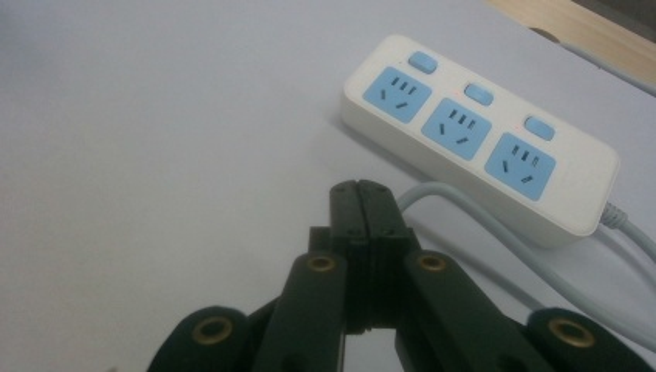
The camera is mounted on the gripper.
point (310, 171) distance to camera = 22.0 cm
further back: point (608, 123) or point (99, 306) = point (608, 123)
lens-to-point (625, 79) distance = 27.6 cm
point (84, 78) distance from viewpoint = 24.1 cm
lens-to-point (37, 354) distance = 16.9 cm
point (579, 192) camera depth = 19.0 cm
